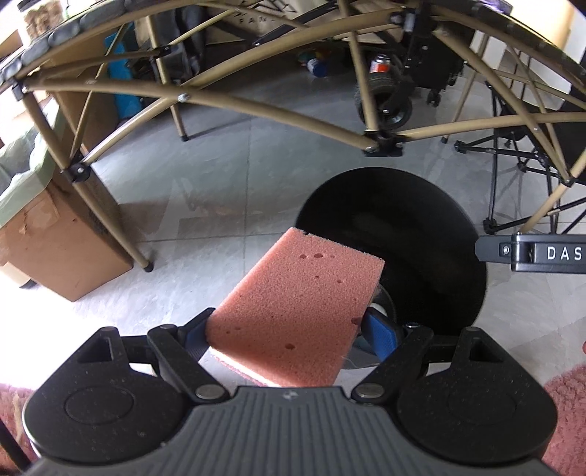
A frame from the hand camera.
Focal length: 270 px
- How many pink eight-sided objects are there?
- There is one pink eight-sided object.
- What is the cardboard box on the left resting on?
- The cardboard box is resting on the grey tiled floor.
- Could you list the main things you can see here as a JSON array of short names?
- ["pink octagonal object", "black gripper", "black round object", "cardboard box", "folding metal frame", "tiled floor", "wheel"]
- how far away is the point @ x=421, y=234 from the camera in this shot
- Depth: 35.7 cm.
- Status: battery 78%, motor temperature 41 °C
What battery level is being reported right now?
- 78%
